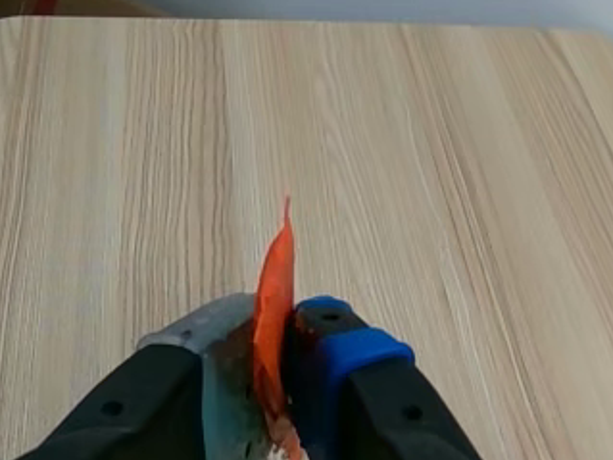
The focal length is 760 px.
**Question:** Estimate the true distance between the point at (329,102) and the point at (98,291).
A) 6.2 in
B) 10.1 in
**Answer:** B

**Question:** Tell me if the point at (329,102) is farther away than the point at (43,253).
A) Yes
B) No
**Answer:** A

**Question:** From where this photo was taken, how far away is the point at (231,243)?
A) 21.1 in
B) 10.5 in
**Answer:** A

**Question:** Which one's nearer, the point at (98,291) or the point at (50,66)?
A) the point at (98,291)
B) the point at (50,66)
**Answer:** A

